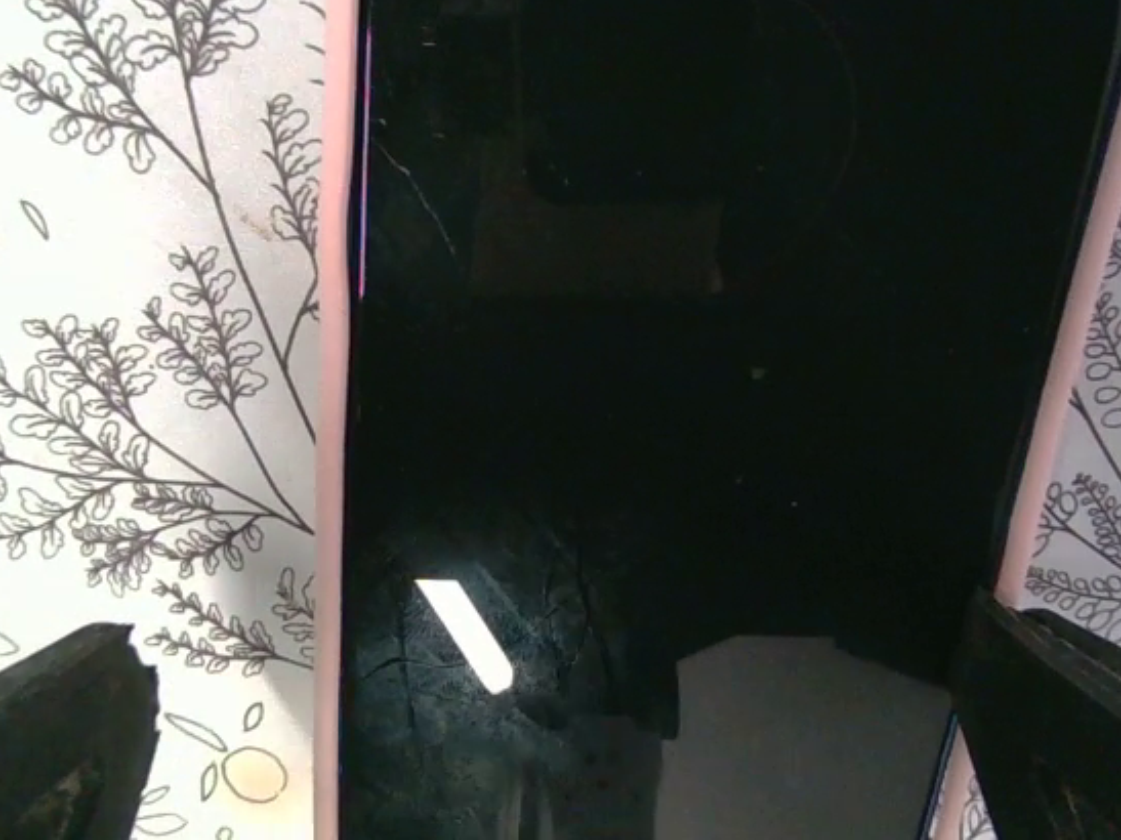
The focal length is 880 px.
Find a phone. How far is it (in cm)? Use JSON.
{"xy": [740, 97], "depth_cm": 8.9}
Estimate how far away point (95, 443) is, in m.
0.107
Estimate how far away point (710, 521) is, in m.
0.101
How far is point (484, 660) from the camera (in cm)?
10.7
